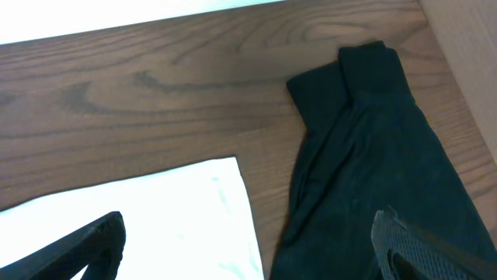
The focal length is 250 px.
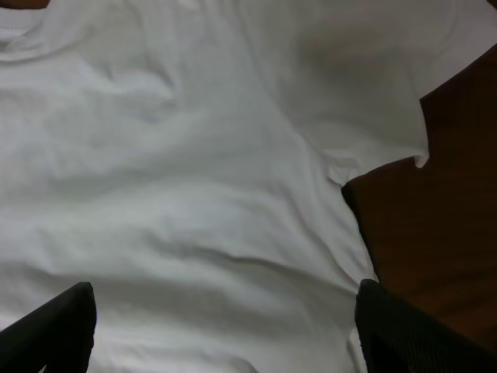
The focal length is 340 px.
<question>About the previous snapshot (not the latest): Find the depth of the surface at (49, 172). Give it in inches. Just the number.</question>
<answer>10.0</answer>
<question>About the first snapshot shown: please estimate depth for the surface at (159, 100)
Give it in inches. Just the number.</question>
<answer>11.1</answer>
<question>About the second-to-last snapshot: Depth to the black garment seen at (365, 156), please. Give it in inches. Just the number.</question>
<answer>11.3</answer>
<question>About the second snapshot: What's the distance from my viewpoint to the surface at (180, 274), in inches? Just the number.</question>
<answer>10.3</answer>
